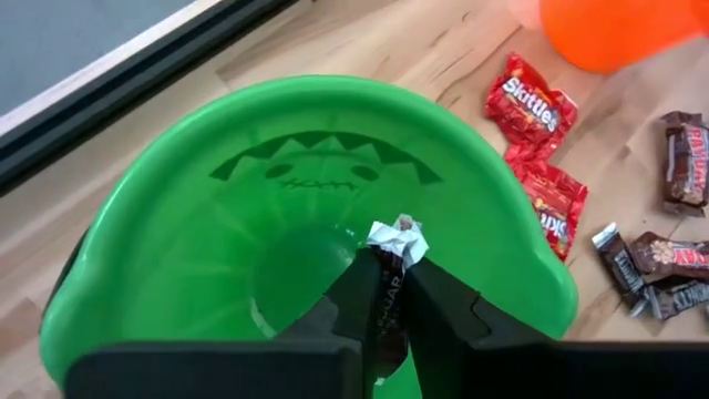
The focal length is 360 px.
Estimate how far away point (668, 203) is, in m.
0.314
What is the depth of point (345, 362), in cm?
3.6
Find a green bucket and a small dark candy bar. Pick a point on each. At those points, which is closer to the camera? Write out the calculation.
Green bucket: at (188, 211), depth ≈ 14.7 cm
Small dark candy bar: at (394, 246), depth ≈ 9.8 cm
Comparison: 9.8 < 14.7
Closer to the camera: small dark candy bar
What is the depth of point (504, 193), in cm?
14.1
